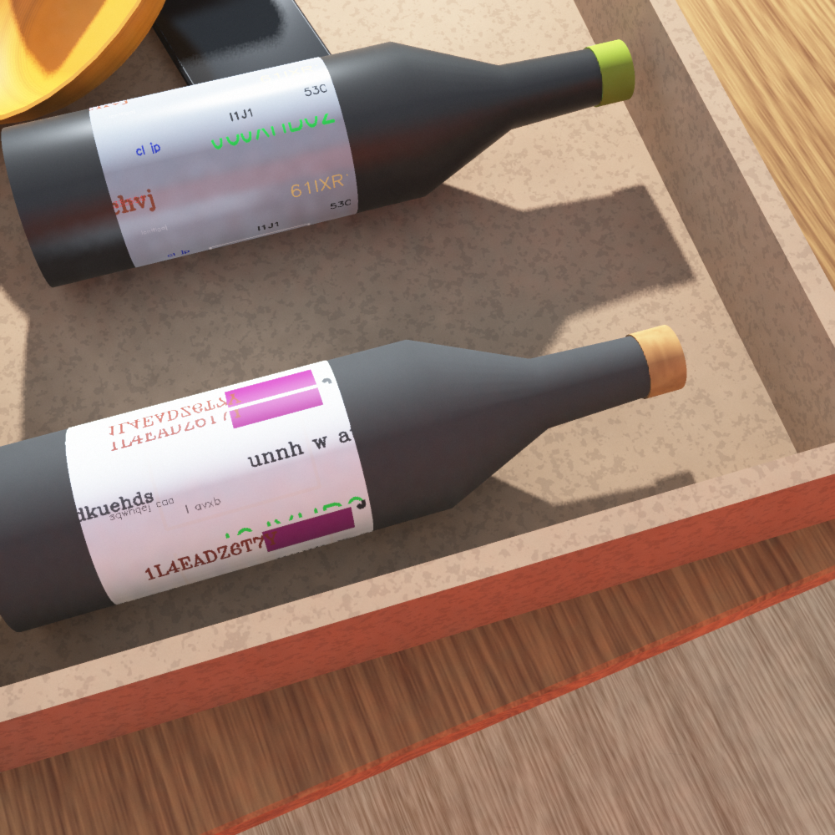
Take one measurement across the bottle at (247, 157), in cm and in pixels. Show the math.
Actual size ≈ 30.1 cm
Edge pixels: (18, 209), (633, 71)
Size in pixels = √((633 − 18)² + (209 − 71)²) = 630 px
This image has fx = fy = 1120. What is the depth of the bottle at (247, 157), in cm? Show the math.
Depth = focal length × actual size ÷ size in pixels = 1120 × 30.1 ÷ 630 = 53.5 cm
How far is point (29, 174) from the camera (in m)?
0.491
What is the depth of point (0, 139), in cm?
59.7
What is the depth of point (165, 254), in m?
0.528
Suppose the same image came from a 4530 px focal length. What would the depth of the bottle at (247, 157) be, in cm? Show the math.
Depth = focal length × actual size ÷ size in pixels = 4530 × 30.1 ÷ 630 = 216.4 cm
